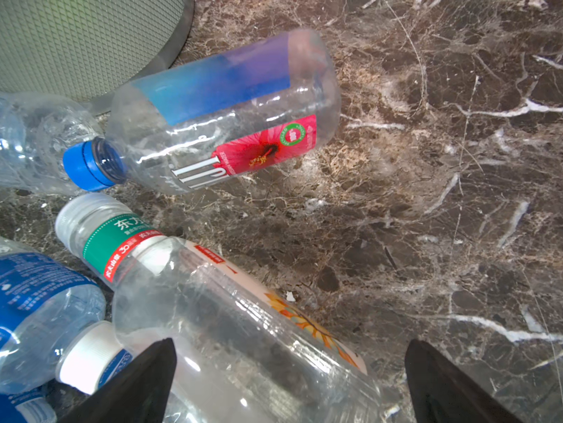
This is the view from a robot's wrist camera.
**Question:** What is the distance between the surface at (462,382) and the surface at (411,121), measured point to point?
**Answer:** 18.7 cm

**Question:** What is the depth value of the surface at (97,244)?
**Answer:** 14.0 cm

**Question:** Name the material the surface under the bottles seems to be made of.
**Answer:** Brown veined marble or similar stone

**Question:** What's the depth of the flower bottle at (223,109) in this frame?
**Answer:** 13.9 cm

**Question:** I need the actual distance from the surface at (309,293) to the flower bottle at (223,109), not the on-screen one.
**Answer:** 12.8 cm

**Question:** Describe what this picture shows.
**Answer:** Several clear plastic bottles lie on a brown marble-like surface near a round grey mesh object, with two dark gripper fingers at the bottom edge.

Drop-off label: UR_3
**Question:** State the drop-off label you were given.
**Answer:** UR_3

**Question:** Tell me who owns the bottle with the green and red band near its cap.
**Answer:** Can't tell from the photo

